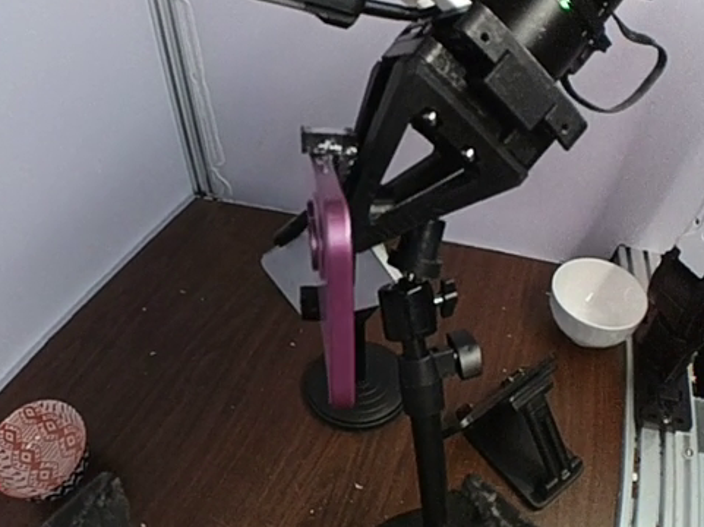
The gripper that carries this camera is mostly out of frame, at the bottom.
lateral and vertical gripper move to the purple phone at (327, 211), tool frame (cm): 1 right, 4 up
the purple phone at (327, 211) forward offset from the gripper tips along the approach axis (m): 0.06
